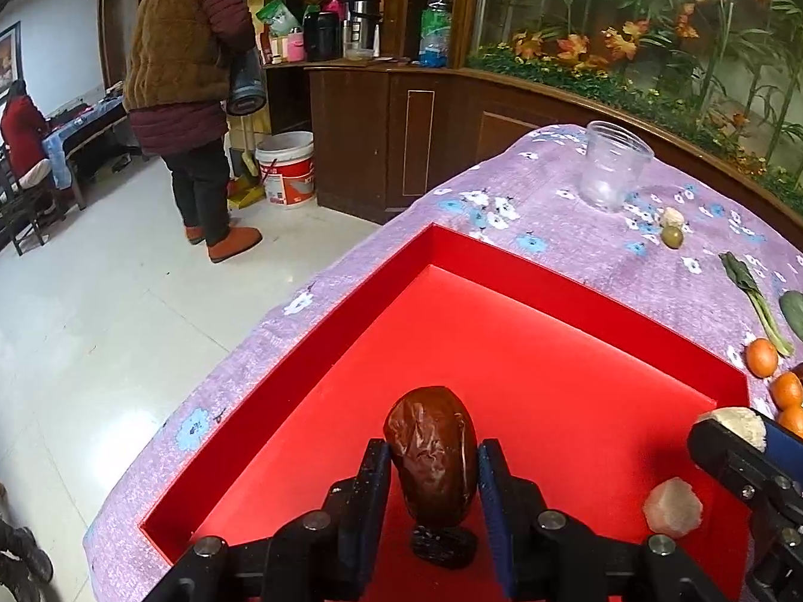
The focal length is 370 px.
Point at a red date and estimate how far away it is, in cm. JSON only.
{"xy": [433, 456], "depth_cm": 11.4}
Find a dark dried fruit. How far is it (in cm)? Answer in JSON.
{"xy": [443, 546], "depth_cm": 12.7}
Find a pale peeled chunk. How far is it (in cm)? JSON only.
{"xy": [672, 507], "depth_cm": 13.7}
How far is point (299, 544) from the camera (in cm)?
6.6
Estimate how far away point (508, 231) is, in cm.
29.5
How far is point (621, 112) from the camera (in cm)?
94.0
